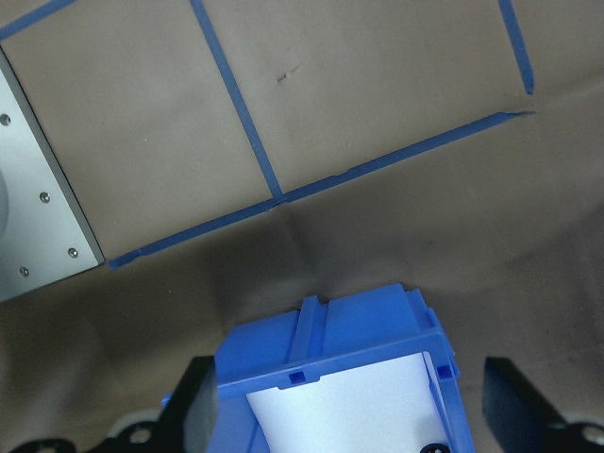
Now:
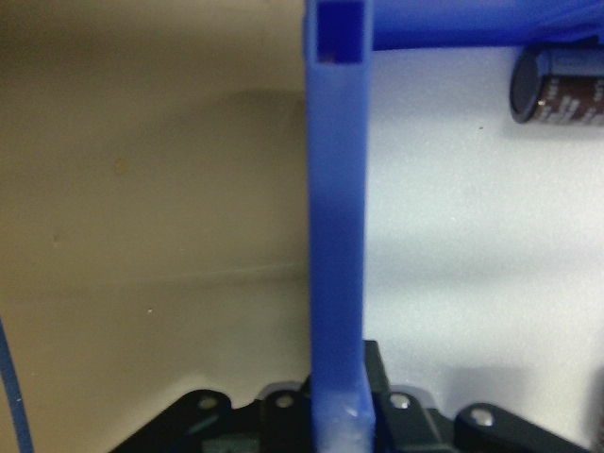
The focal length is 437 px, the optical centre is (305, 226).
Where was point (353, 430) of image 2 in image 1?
out of view
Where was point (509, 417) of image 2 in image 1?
on the gripper
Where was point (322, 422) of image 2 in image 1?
out of view
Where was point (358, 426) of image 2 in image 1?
out of view
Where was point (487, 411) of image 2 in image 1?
on the gripper
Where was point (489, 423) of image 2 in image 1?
on the gripper
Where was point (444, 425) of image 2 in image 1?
on the gripper
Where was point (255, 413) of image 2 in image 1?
on the gripper
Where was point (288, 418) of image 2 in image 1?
on the gripper
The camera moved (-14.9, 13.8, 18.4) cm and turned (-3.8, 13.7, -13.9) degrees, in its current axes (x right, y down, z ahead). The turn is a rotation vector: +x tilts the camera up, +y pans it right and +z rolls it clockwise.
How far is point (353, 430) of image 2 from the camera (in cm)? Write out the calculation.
Same point in image 1: out of view, so can't triangulate
Depth ≈ 10.4 cm
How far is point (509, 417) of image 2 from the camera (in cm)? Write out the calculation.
Same point in image 1: it moves with the camera, so can't triangulate
Depth ≈ 10.4 cm
